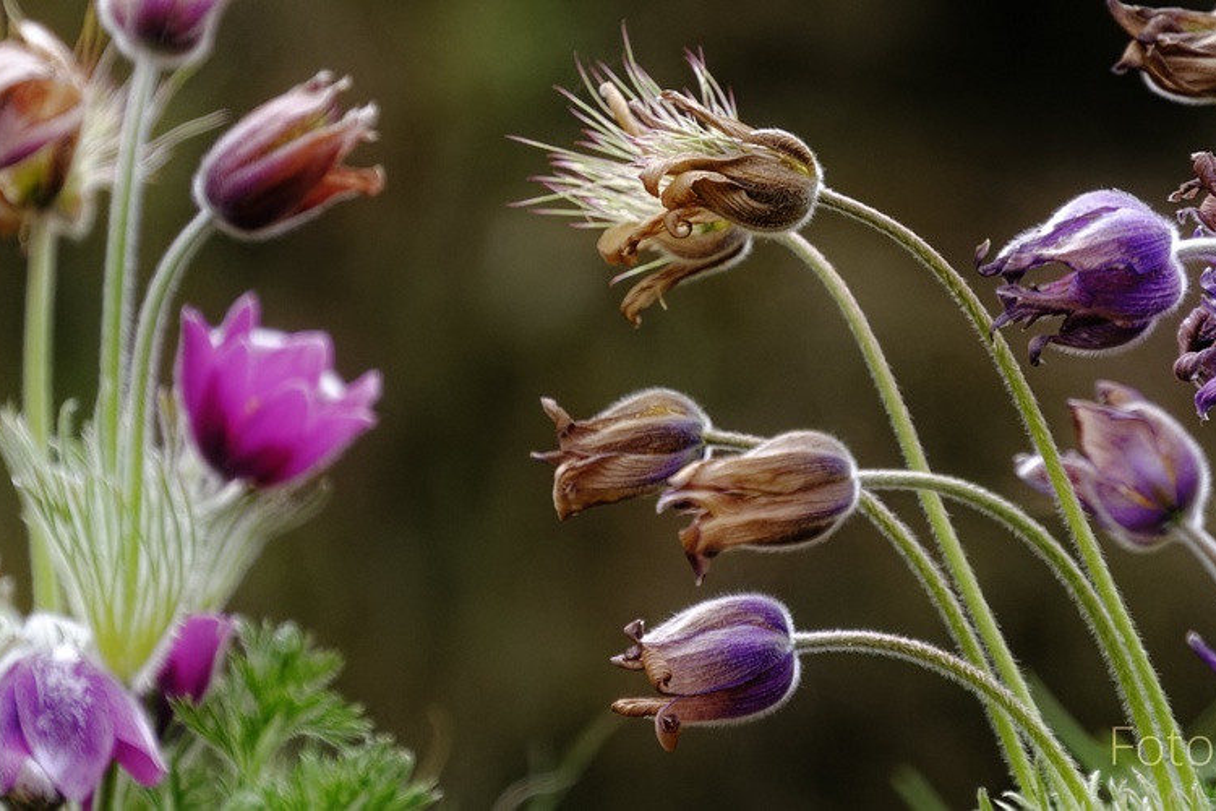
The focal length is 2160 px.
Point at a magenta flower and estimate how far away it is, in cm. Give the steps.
Position in the image: (266, 398)
Edges: (180, 349), (351, 445)
Size in the image = sqrt((351 - 180)^2 + (445 - 349)^2) = 196 px
Actual size ≈ 4.3 cm
Depth = focal length * actual size / size in the image = 2160 * 4.3 / 196 = 47.4 cm
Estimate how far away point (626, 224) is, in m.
0.381
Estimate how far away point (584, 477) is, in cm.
37.4
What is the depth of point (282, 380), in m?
0.479
